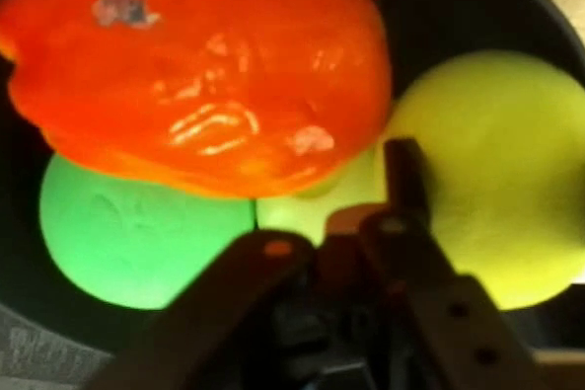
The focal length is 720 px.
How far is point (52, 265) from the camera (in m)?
0.213
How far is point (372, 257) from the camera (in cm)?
11.3
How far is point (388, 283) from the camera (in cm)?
10.3
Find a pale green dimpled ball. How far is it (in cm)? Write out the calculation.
Location: (502, 120)
Endpoints: (459, 56), (570, 283)
Size in pixels = √((570 - 459)² + (283 - 56)²) = 253 px
True size ≈ 5.7 cm
Depth = focal length · true size / size in pixels = 720 · 5.7 / 253 = 16.2 cm
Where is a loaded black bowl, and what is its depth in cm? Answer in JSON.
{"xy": [463, 5], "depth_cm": 20.8}
